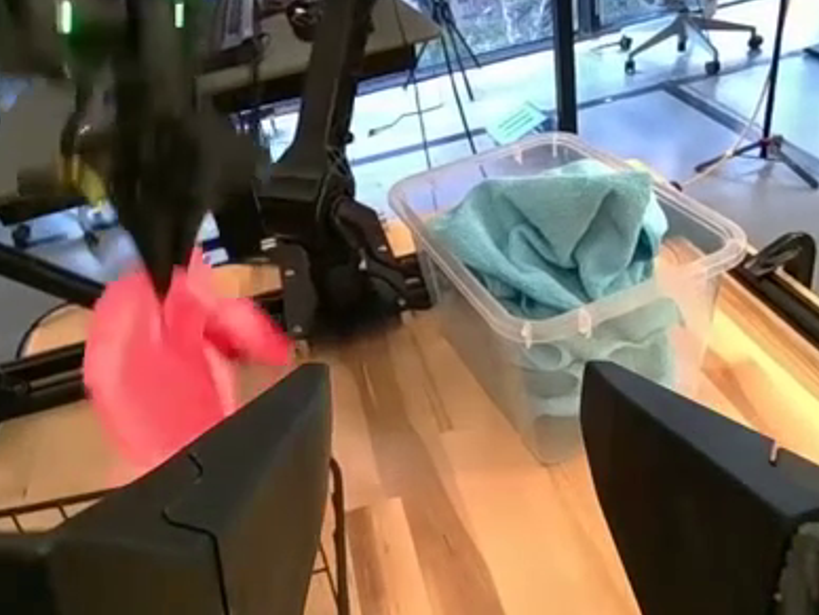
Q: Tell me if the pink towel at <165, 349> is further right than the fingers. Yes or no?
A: no
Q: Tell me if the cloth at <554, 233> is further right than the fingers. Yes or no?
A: yes
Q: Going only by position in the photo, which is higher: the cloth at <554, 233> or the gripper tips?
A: The cloth at <554, 233> is higher in the photo.
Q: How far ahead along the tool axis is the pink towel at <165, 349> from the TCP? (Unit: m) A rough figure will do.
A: Looks like 0.35 m.
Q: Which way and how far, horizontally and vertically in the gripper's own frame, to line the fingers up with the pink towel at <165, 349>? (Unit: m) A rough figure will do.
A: It's 0.18 m left and 0.17 m down in the gripper's frame.
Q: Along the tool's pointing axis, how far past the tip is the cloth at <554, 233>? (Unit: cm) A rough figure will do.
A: Still 37 cm.
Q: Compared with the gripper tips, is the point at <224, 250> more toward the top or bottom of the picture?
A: The point at <224, 250> is nearer the top of the picture than the gripper tips.
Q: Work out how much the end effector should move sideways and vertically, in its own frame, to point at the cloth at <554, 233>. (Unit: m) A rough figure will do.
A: Aligning the claw with the cloth at <554, 233> in the tool frame takes 0.10 m right and 0.09 m down.
